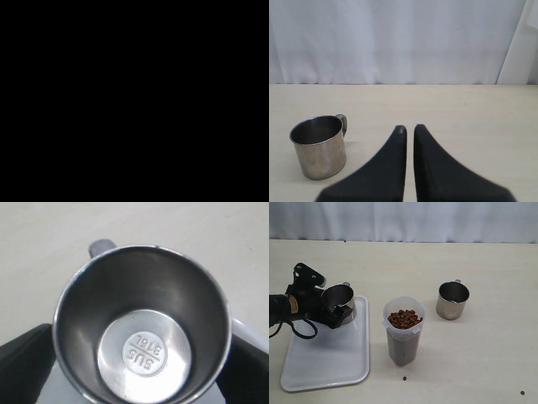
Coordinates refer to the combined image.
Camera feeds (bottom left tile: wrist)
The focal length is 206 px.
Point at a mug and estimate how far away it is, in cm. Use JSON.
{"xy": [142, 328], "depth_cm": 13.0}
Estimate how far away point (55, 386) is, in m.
0.157
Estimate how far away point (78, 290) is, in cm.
10.8
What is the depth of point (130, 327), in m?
0.131
